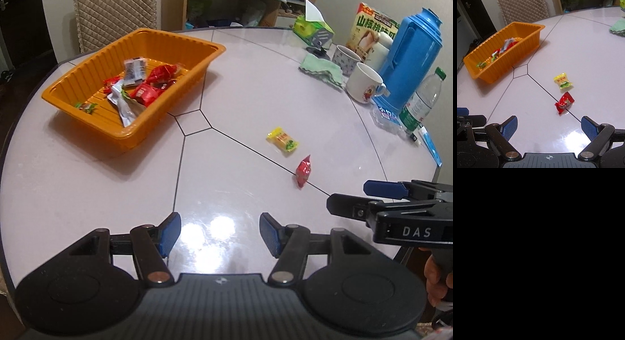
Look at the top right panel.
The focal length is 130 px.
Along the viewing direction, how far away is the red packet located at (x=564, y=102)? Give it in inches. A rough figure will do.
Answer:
10 in
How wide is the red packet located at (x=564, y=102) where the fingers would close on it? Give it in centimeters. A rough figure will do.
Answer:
2 cm
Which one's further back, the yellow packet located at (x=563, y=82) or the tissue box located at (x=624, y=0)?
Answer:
The tissue box
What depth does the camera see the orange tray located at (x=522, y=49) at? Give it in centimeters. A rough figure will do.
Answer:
38 cm
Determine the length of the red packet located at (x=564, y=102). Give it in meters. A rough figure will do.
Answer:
0.04 m
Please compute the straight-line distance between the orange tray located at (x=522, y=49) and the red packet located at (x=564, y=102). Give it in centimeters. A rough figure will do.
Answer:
23 cm
